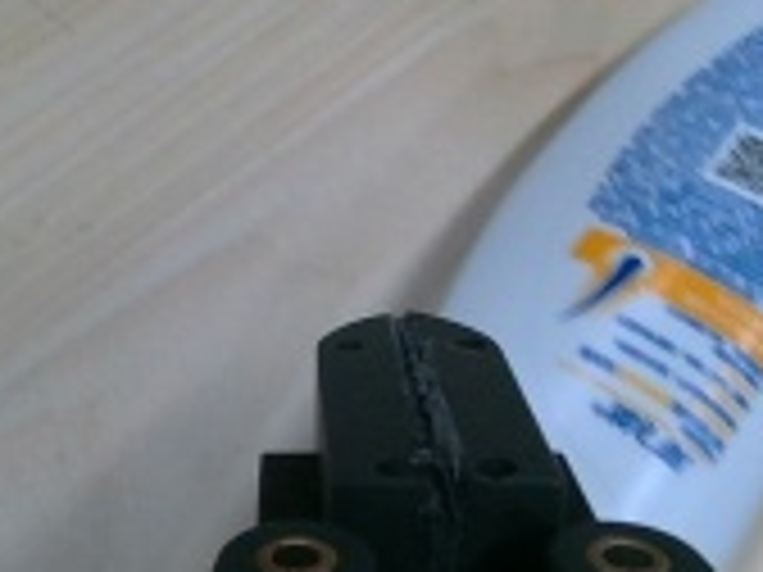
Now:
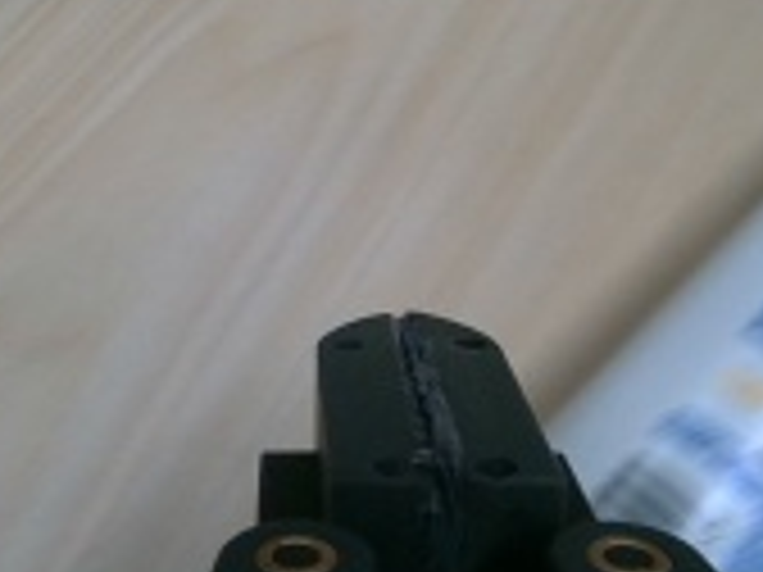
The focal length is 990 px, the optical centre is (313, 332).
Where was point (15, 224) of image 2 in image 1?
[291, 159]
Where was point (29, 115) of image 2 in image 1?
[311, 68]
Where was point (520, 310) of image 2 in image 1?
hidden
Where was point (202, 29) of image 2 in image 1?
[472, 24]
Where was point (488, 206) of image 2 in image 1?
hidden
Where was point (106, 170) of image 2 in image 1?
[376, 128]
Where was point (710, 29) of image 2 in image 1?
out of view
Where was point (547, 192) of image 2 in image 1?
out of view
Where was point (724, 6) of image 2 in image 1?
out of view
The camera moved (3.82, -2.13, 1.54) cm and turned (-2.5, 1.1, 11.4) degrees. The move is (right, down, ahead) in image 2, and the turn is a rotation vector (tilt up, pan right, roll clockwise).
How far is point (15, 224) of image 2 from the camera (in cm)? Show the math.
Match in image 1: (291, 159)
Lens distortion: small
With the camera's turn undone = (291, 159) rotated by (2.5, -1.1, -11.4) degrees = (233, 124)
Parallax in x = 233 - 15 = 218 px
Pixels from centre = 233 - 313 = -80 px
Depth = (focal length × move right - pixels from centre × move ahead) / parallax = (990 × 3.82 - (-80) × 1.54) / 218 = (3781.8 - (-123.2)) / 218 = 3905 / 218 = 17.9 cm
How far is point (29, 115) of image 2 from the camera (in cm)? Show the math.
Match in image 1: (311, 68)
Lens distortion: small
With the camera's turn undone = (311, 68) rotated by (2.5, -1.1, -11.4) degrees = (235, 29)
Parallax in x = 235 - 29 = 206 px
Pixels from centre = 235 - 313 = -78 px
Depth = (focal length × move right - pixels from centre × move ahead) / parallax = (990 × 3.82 - (-78) × 1.54) / 206 = (3781.8 - (-120.12)) / 206 = 3901.92 / 206 = 18.9 cm
